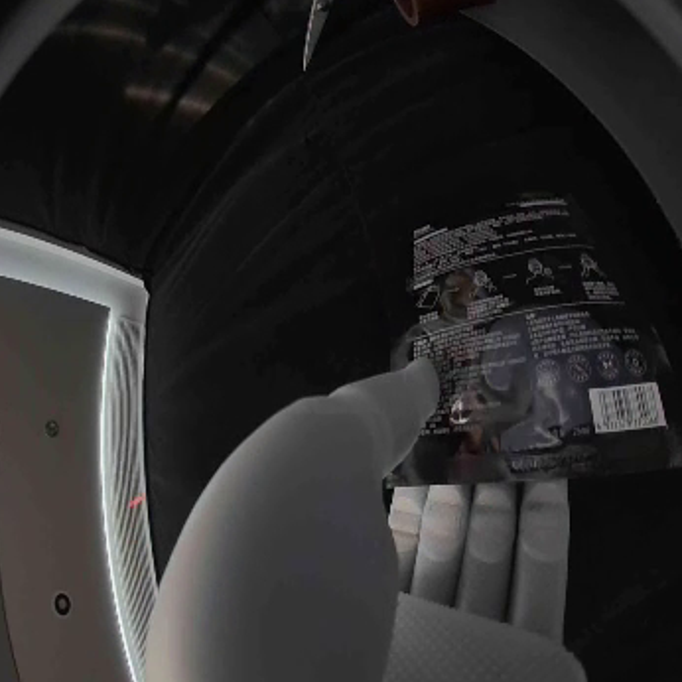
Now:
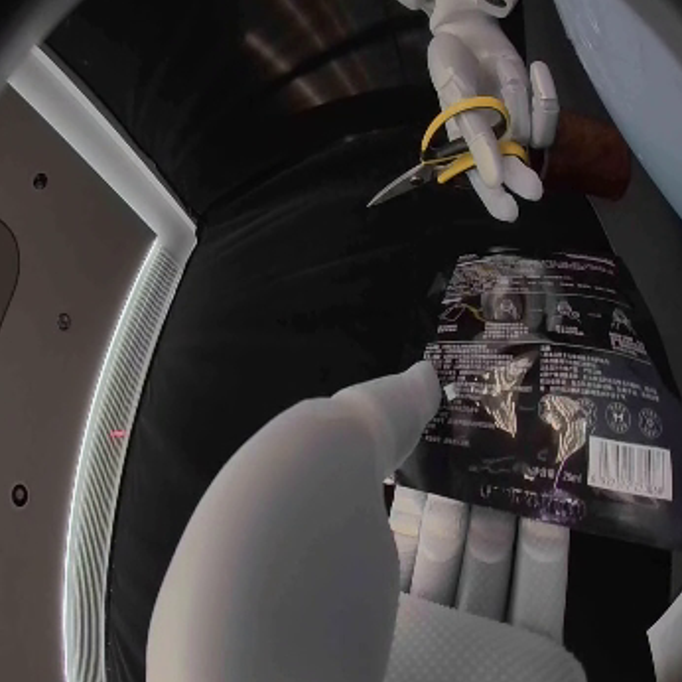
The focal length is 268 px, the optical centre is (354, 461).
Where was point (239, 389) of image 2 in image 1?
[227, 391]
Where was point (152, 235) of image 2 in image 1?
[106, 310]
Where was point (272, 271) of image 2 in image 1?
[223, 272]
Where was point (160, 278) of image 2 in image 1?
[127, 344]
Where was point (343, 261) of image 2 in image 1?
[283, 222]
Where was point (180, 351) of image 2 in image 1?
[166, 395]
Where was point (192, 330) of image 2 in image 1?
[170, 369]
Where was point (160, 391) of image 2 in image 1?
[160, 440]
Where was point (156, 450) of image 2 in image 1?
[173, 494]
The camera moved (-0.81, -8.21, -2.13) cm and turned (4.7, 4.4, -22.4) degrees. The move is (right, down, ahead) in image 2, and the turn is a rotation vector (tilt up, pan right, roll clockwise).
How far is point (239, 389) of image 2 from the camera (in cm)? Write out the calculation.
In image 1: (227, 391)
Lens distortion: too large to triangulate
Estimated depth ≈ 78.2 cm
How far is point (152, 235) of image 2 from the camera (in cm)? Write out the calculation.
In image 1: (106, 310)
Lens distortion: too large to triangulate
Estimated depth ≈ 91.4 cm
